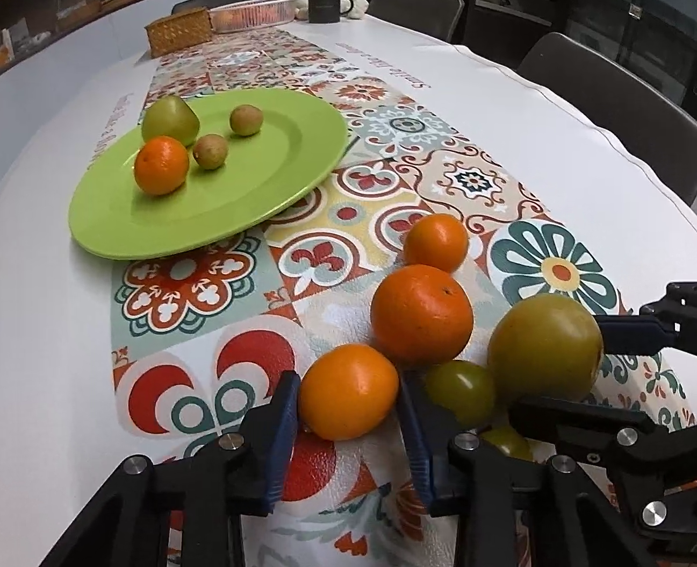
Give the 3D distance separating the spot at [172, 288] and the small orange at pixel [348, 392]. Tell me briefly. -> Roughly 114 millimeters in a straight line.
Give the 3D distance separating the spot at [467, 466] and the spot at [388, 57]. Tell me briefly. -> Roughly 528 millimeters in a straight line.
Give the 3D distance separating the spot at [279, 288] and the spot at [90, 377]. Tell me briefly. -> Roughly 113 millimeters in a straight line.
